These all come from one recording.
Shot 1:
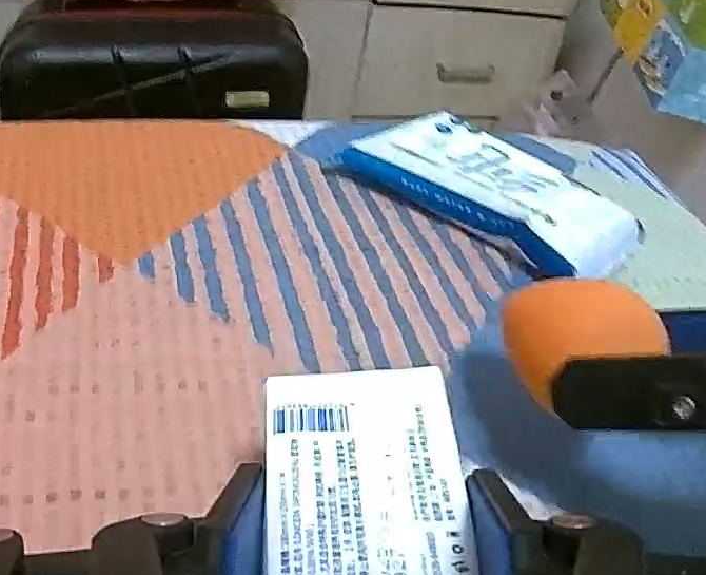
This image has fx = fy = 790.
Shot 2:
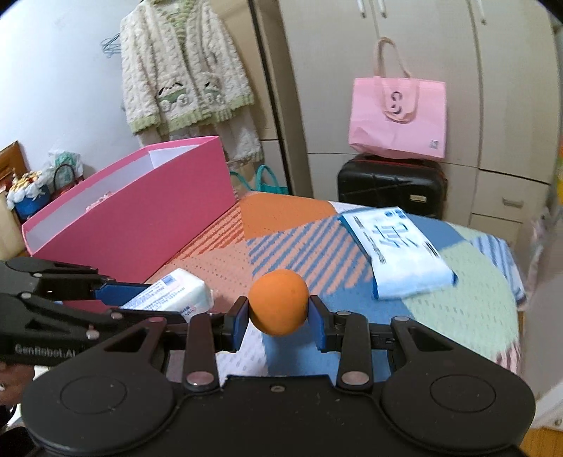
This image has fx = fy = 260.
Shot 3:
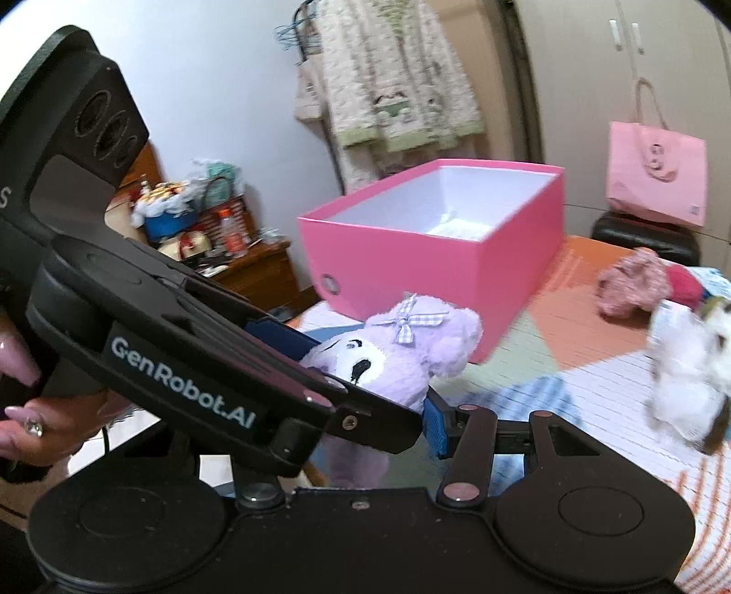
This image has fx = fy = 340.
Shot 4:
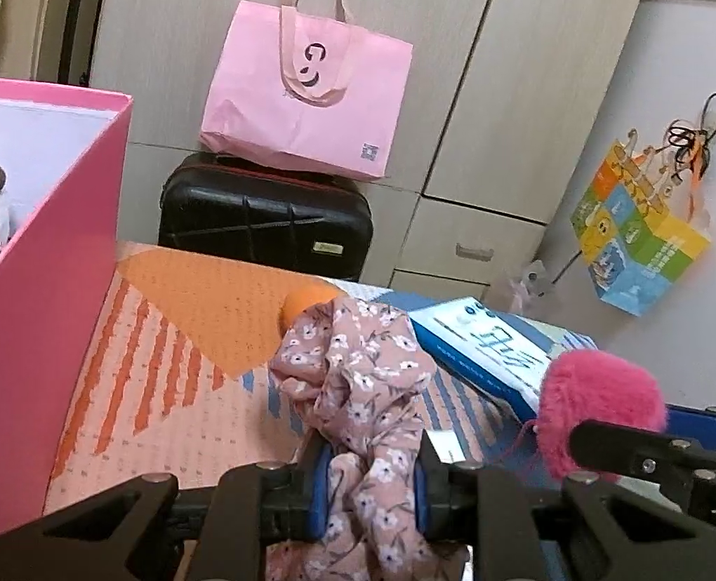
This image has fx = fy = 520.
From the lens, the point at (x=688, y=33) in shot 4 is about 80.6 cm away.
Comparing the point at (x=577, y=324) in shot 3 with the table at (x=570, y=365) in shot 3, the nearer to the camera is the table at (x=570, y=365) in shot 3.
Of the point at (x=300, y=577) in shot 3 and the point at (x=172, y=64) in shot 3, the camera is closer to the point at (x=300, y=577) in shot 3.
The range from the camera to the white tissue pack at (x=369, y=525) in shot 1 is 13.9 cm.
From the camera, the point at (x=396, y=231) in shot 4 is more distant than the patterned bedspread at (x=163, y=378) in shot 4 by 88.7 cm.
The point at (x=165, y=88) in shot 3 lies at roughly 95.9 cm from the camera.
